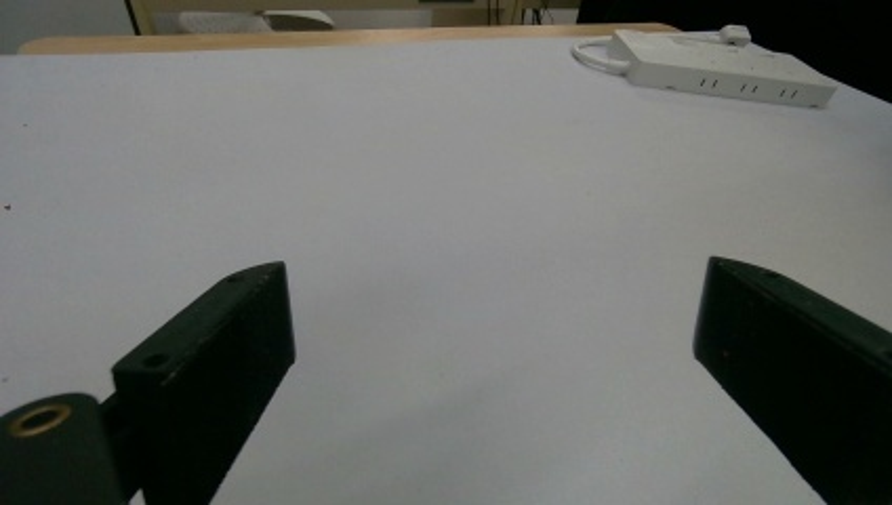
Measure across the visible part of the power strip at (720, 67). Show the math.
Actual size ≈ 22.8 cm
Opposite edges: (609, 52), (837, 83)
Size in the image = √((837 - 609)² + (83 - 52)²) = 230 px
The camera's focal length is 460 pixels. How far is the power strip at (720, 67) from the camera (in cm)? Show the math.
Distance = focal length × actual size / size in the image = 460 × 22.8 / 230 = 45.6 cm
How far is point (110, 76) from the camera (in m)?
0.32
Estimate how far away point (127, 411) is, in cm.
5.9
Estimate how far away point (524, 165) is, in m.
0.31
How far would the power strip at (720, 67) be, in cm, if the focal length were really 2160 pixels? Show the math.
Distance = focal length × actual size / size in the image = 2160 × 22.8 / 230 = 214.1 cm
